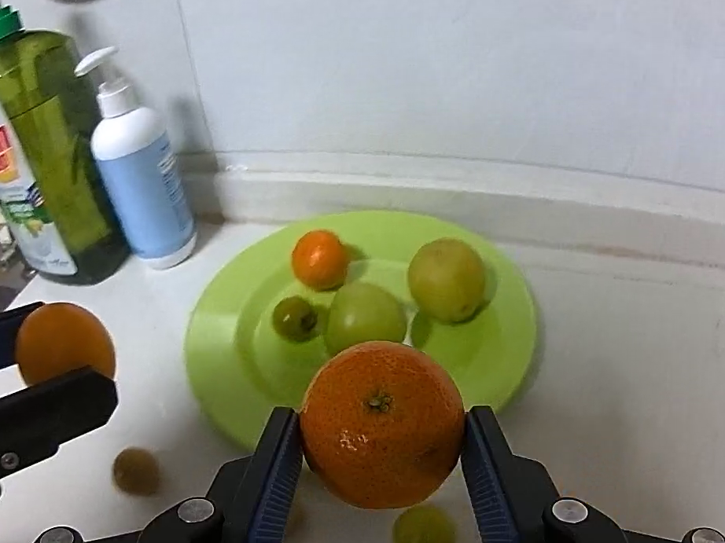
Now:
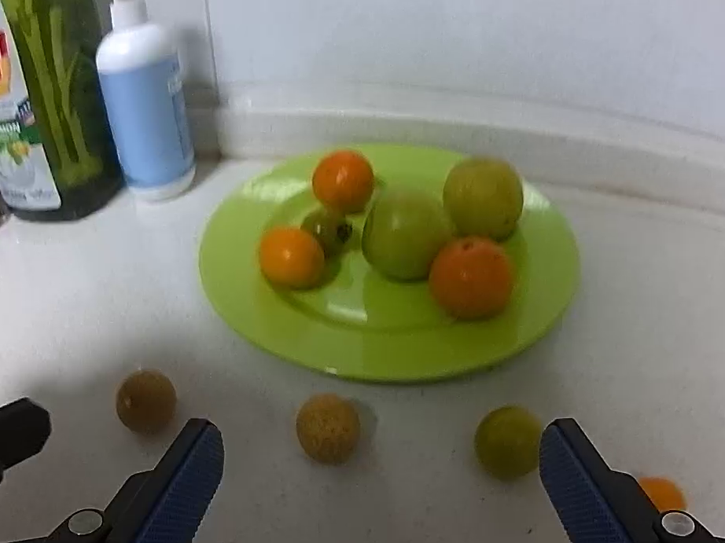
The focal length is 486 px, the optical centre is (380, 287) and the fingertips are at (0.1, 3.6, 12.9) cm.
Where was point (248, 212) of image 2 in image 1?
[235, 290]
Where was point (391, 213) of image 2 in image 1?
[346, 309]
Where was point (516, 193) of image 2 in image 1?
[476, 280]
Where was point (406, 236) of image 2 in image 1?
[357, 334]
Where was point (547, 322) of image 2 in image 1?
[502, 401]
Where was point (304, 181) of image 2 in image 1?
[286, 258]
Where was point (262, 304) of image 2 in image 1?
[239, 385]
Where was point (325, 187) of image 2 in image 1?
[302, 267]
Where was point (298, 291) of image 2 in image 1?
[270, 373]
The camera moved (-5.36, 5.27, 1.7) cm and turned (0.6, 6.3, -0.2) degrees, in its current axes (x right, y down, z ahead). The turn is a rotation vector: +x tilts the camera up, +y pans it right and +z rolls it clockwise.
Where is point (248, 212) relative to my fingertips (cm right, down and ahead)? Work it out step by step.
Match in image 1: (235, 290)
Lens distortion: small
Without the rotation = (235, 290) rotated by (-0.6, -6.3, 0.2) degrees = (175, 295)
Parallax in y = 295 - 212 = 83 px
Pixels from centre = 295 - 287 = 8 px
Depth = (focal length · move down - pixels from centre · move ahead) / parallax = (486 · 5.27 - 8 · 1.7) / 83 = (2561.22 - 13.6) / 83 = 2547.62 / 83 = 30.7 cm
Right of the camera ≈ -8.6 cm
Down from the camera ≈ -4.9 cm
Offset = (right, down, depth) - fingertips = (-8.6, -4.9, 30.7) - (0.1, 3.6, 12.9) = (-8.7, -8.5, 17.8) cm
Is that point where the fingertips would close? no
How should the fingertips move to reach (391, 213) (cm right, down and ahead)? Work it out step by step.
Match in image 1: (346, 309)
Lens distortion: small
Without the rotation = (346, 309) rotated by (-0.6, -6.3, 0.2) degrees = (292, 314)
Parallax in y = 314 - 213 = 101 px
Pixels from centre = 314 - 287 = 27 px
Depth = (focal length · move down - pixels from centre · move ahead) / parallax = (486 · 5.27 - 27 · 1.7) / 101 = (2561.22 - 45.9) / 101 = 2515.32 / 101 = 24.9 cm
Right of the camera = (x - centre x) · depth / focal length = (391 - 380) · 24.9 / 486 = 0.6 cm
Down from the camera = (y - centre y) · depth / focal length = (213 - 287) · 24.9 / 486 = -3.8 cm
Offset = (right, down, depth) - fingertips = (0.6, -3.8, 24.9) - (0.1, 3.6, 12.9) = (0.5, -7.4, 12.0) cm
Is that point where the fingertips would close? no
